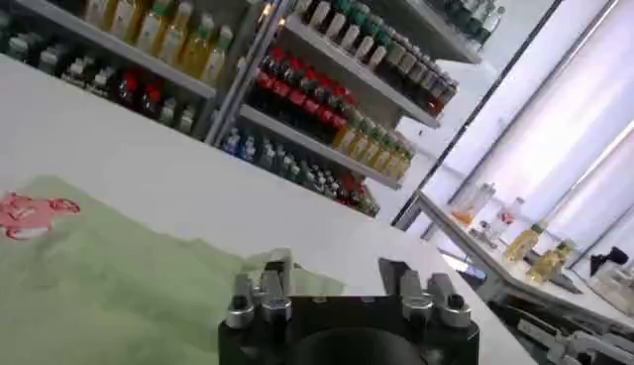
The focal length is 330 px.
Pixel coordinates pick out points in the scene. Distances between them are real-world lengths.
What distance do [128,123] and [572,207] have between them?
3.56 metres

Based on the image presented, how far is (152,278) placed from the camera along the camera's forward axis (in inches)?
10.46

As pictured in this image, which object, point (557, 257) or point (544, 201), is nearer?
point (557, 257)

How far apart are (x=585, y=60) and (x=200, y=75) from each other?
105.53 inches

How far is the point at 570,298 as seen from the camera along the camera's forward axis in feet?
4.18

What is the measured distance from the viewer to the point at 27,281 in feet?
0.68

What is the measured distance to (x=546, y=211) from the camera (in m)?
2.93

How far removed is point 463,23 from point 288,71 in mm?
827

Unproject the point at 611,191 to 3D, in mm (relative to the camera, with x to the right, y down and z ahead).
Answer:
(2628, 46, 2903)

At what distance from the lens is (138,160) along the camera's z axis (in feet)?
1.31

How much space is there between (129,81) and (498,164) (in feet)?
8.48

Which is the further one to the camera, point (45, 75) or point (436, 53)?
point (436, 53)

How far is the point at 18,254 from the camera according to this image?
0.22 meters

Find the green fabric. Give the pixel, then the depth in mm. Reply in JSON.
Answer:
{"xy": [110, 289], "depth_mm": 236}

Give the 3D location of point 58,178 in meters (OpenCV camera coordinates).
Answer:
(-0.240, -0.008, 0.300)

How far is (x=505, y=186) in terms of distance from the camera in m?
2.72

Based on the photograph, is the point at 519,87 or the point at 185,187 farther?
the point at 519,87

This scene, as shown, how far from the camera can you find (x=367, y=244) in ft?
1.94
